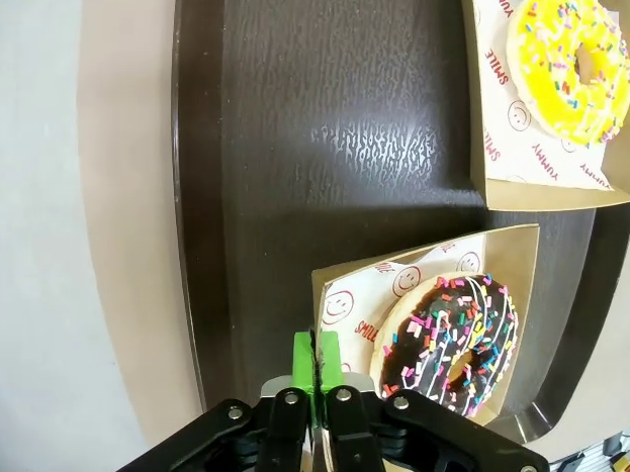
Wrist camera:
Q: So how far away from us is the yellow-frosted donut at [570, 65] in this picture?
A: Approximately 5.5 inches.
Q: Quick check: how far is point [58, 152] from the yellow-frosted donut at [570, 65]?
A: It's about 11.4 inches.
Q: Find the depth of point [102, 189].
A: Its depth is about 7.4 inches.
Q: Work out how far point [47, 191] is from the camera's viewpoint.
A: 7.3 inches or so.
